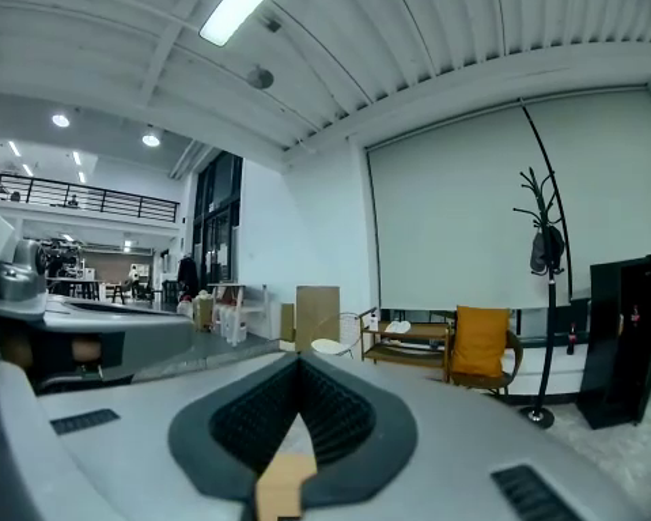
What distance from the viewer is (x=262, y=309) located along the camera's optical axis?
250.5 cm

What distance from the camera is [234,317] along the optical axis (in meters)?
2.28

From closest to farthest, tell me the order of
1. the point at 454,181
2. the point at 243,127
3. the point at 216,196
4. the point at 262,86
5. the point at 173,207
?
the point at 262,86 < the point at 454,181 < the point at 243,127 < the point at 216,196 < the point at 173,207

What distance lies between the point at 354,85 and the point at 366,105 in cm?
36.3

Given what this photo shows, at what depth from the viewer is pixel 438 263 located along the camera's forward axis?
181.5 cm

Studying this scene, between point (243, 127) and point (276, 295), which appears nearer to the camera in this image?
point (243, 127)

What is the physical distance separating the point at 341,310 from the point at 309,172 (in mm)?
1784

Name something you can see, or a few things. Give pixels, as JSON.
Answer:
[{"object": "orange chair", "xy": [484, 344]}, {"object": "coat stand", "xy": [545, 255]}]

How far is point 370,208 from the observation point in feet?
7.12

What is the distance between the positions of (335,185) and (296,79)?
120.0cm

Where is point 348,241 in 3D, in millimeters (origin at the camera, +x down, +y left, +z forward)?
(-201, -248, 2186)

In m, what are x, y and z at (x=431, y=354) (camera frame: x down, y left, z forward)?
(0.778, -0.894, 1.577)

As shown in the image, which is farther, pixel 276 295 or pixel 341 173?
pixel 276 295

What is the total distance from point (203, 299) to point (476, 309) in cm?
342.6

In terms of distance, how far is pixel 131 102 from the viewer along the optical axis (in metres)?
1.06

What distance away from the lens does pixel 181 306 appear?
9.154ft

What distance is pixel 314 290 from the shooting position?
237.9cm

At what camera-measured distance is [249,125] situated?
2.06 metres
